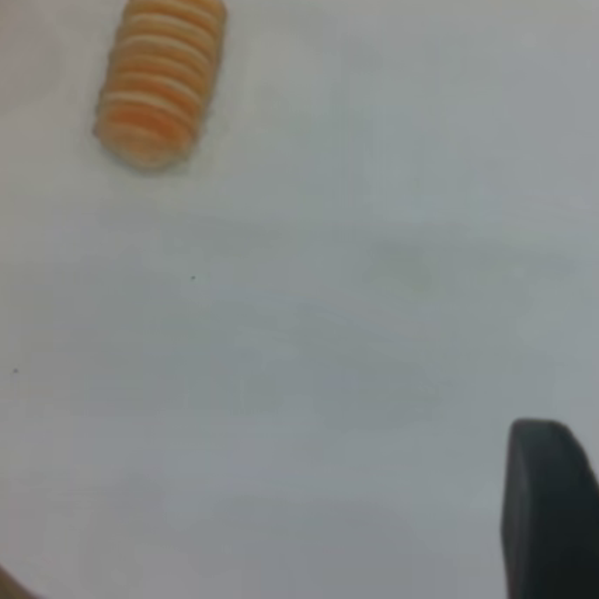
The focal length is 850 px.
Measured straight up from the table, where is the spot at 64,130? roughly 0.0 centimeters
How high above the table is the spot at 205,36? roughly 3.2 centimeters
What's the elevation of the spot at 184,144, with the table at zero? roughly 2.2 centimeters
